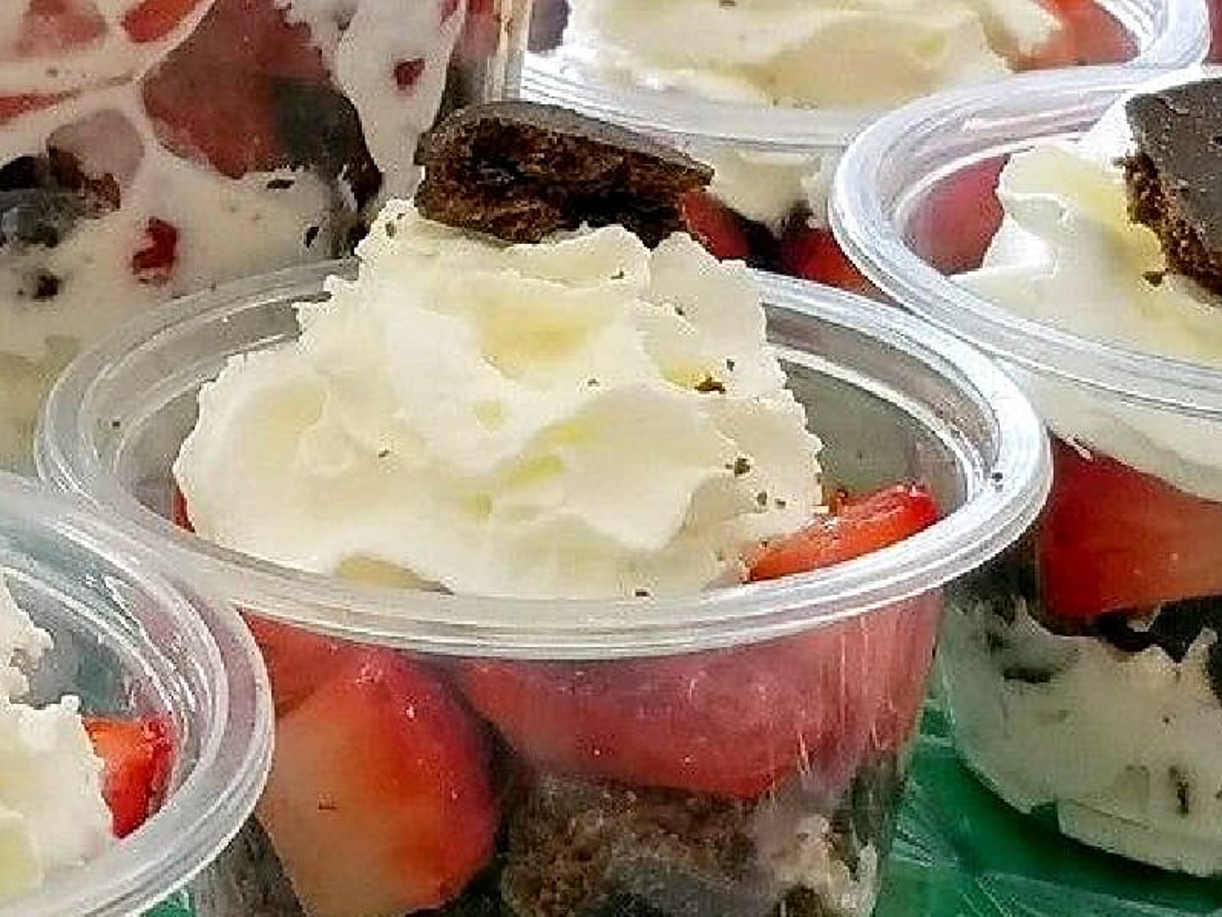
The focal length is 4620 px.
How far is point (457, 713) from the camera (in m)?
0.345
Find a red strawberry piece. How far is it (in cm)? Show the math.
Pixel: (673, 713)
Edges: (482, 713), (842, 713)
Span in pixels = 842 − 482 = 360 px
Physical span ≈ 2.7 cm
Distance = focal length × physical span / span in pixels = 4620 × 2.7 / 360 = 34.6 cm
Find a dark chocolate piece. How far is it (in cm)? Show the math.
Pixel: (548, 172)
Edges: (423, 164), (707, 183)
Span in pixels = √((707 − 423)² + (183 − 164)²) = 285 px
Physical span ≈ 2.3 cm
Distance = focal length × physical span / span in pixels = 4620 × 2.3 / 285 = 37.3 cm
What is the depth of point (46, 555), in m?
0.353
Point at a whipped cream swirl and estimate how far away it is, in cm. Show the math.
Pixel: (508, 419)
Edges: (187, 436), (801, 413)
Span in pixels = √((801 − 187)² + (436 − 413)²) = 614 px
Physical span ≈ 4.8 cm
Distance = focal length × physical span / span in pixels = 4620 × 4.8 / 614 = 36.1 cm
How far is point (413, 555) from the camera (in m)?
0.353
